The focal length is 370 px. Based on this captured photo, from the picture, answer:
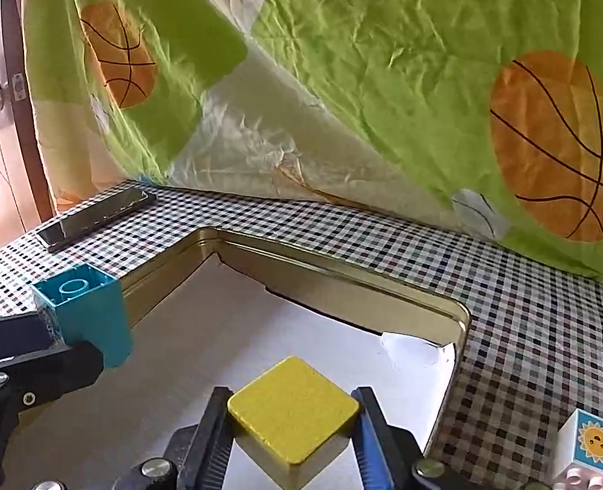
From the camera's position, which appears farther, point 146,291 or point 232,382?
point 146,291

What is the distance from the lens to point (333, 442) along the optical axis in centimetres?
9.3

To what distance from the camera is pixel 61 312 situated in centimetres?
11.6

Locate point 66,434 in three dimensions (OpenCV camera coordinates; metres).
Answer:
(-0.132, 0.101, 0.156)

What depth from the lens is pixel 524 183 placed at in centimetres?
28.1

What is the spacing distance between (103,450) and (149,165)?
395 millimetres

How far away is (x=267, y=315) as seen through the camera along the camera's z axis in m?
0.250

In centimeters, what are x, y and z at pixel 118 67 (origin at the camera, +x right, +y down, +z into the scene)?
(-23.3, -24.2, 40.5)

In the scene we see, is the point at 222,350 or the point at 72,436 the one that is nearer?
the point at 72,436

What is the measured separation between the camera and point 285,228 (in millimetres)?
385

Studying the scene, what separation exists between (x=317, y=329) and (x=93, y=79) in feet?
1.549

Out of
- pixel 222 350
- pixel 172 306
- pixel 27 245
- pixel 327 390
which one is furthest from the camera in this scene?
pixel 27 245

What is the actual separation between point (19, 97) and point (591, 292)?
2.927 ft

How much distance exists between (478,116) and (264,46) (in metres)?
0.218

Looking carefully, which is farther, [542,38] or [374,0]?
[374,0]

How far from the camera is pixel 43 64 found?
17.35 inches

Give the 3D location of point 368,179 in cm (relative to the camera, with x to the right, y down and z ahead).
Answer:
(7.0, -6.9, 38.1)

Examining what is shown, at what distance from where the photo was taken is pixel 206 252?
277mm

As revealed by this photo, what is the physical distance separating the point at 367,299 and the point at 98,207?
0.388m

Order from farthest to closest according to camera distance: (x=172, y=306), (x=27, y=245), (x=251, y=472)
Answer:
(x=27, y=245)
(x=172, y=306)
(x=251, y=472)

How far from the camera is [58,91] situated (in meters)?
0.474

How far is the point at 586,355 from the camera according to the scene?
219mm

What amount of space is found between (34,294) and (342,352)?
0.176 meters
